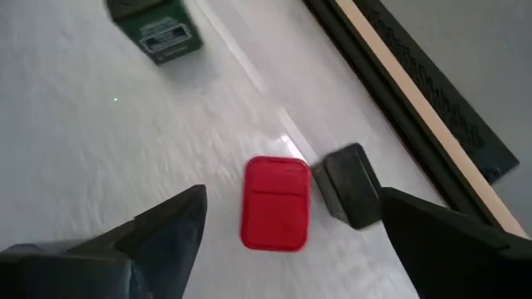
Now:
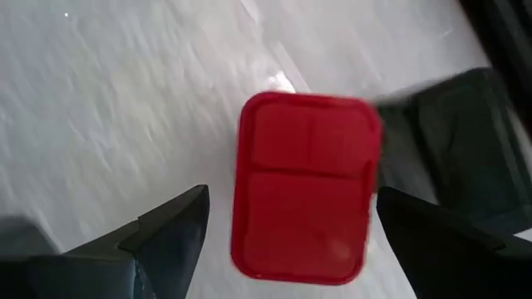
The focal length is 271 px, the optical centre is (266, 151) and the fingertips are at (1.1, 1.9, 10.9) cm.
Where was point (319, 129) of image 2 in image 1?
[282, 172]
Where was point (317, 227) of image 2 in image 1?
[283, 220]
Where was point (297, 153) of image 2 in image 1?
[272, 184]
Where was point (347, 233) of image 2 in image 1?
[298, 223]
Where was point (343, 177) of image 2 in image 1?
[295, 195]
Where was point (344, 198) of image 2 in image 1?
[296, 205]
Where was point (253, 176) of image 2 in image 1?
[252, 195]
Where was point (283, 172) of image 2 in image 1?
[265, 193]
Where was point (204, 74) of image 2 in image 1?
[223, 145]
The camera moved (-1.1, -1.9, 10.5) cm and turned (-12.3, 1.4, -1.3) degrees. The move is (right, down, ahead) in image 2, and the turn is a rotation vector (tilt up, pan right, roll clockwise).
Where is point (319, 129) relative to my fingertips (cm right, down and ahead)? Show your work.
Same point in image 1: (282, 172)
Lens distortion: small
Without the rotation = (282, 172) rotated by (12.3, -1.4, 1.3) degrees = (276, 114)
Disparity in x = 276 - 319 = -43 px
Pixels from centre = 276 - 266 = 10 px
Depth = (focal length × move right - pixels from centre × move ahead) / disparity = (271 × (-1.1) - 10 × 10.5) / (-43) = (-298.1 - 105) / (-43) = -403.1 / (-43) = 9.4 cm
Right of the camera = (x - centre x) × depth / focal length = (319 - 266) × 9.4 / 271 = 1.8 cm
Down from the camera = (y - centre y) × depth / focal length = (129 - 151) × 9.4 / 271 = -0.8 cm
Offset = (right, down, depth) - fingertips = (1.8, -0.8, 9.4) - (1.1, 1.9, 10.9) = (0.7, -2.7, -1.5) cm
Between the fingers? no
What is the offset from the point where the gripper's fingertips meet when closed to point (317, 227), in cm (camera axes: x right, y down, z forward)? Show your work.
Same point in image 1: (283, 220)
Lens distortion: small
Without the rotation = (283, 220) rotated by (12.3, -1.4, 1.3) degrees = (275, 161)
Disparity in y = 161 - 227 = -66 px
Pixels from centre = 161 - 151 = 10 px
Depth = (focal length × move down - pixels from centre × move ahead) / disparity = (271 × (-1.9) - 10 × 10.5) / (-66) = (-514.9 - 105) / (-66) = -619.9 / (-66) = 9.4 cm
Right of the camera = (x - centre x) × depth / focal length = (317 - 266) × 9.4 / 271 = 1.8 cm
Down from the camera = (y - centre y) × depth / focal length = (227 - 151) × 9.4 / 271 = 2.6 cm
Offset = (right, down, depth) - fingertips = (1.8, 2.6, 9.4) - (1.1, 1.9, 10.9) = (0.7, 0.7, -1.5) cm
Between the fingers? yes
